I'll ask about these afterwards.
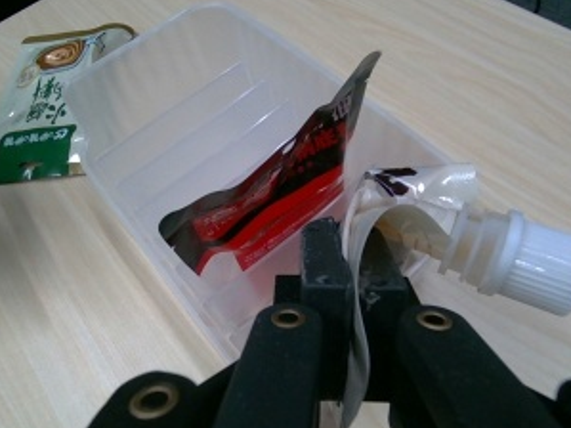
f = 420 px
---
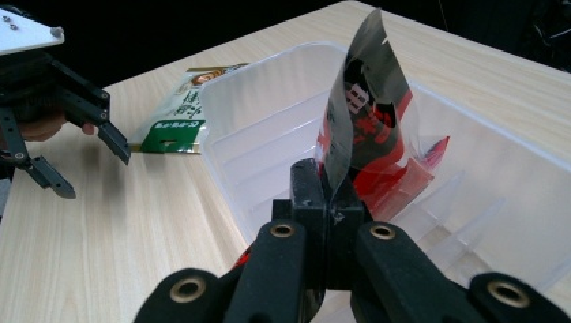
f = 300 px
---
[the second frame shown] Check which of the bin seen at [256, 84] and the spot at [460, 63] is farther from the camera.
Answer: The spot at [460, 63].
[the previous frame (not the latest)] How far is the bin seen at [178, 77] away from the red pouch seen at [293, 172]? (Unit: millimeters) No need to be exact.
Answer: Around 165mm.
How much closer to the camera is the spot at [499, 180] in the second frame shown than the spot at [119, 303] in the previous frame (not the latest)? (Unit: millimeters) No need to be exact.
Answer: 122mm.
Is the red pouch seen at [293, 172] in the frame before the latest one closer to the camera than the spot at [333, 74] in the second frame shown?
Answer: Yes.
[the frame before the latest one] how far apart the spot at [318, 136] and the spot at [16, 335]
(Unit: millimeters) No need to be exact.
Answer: Around 252mm.
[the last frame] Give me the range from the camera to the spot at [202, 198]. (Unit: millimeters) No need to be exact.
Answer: Around 281mm.
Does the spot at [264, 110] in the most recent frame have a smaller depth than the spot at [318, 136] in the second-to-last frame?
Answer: No.
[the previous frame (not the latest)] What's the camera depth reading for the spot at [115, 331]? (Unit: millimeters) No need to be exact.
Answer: Around 279mm.
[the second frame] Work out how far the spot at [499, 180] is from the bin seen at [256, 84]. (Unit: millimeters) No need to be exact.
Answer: Around 200mm.
